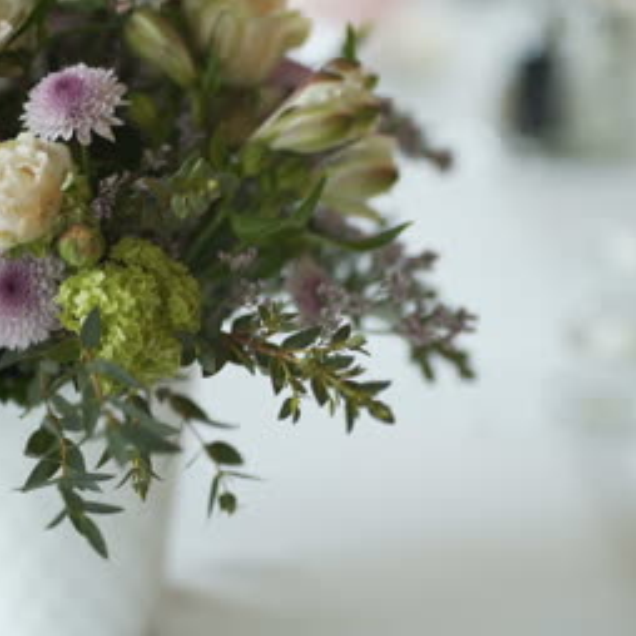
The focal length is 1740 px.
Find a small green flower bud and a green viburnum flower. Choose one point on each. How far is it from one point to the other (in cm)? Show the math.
Small green flower bud: at (324, 111), depth ≈ 79.3 cm
Green viburnum flower: at (136, 309), depth ≈ 72.4 cm
Difference across the image ≈ 11.9 cm
Depth difference = 79.3 - 72.4 = 6.9 cm
Total distance = √(difference across the image² + depth difference²) = √(11.9² + 6.9²) = 13.8 cm
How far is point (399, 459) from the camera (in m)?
1.17
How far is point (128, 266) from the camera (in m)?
0.74
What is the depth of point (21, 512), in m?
0.87
